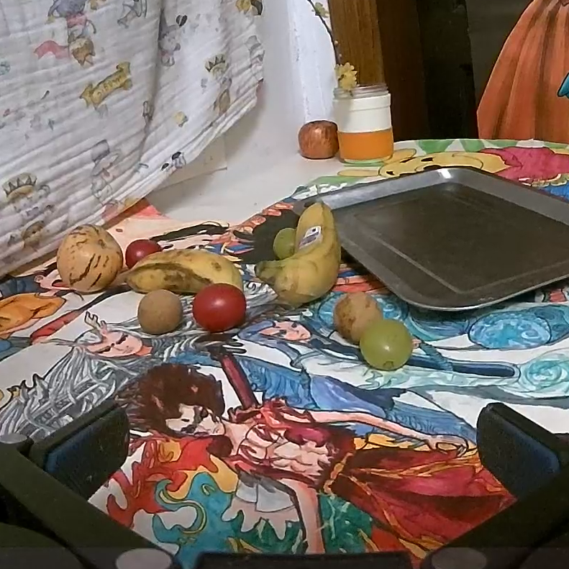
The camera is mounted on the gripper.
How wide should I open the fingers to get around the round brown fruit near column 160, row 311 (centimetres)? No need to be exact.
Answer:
about 3 centimetres
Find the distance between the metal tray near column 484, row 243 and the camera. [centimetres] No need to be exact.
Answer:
about 40 centimetres
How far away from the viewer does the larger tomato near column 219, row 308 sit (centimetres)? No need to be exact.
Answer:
about 31 centimetres
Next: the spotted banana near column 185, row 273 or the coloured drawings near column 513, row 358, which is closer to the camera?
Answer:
the coloured drawings
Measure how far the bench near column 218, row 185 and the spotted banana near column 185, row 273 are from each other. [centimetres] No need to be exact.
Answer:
about 36 centimetres
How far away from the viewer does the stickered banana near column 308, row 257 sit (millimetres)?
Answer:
about 327 millimetres
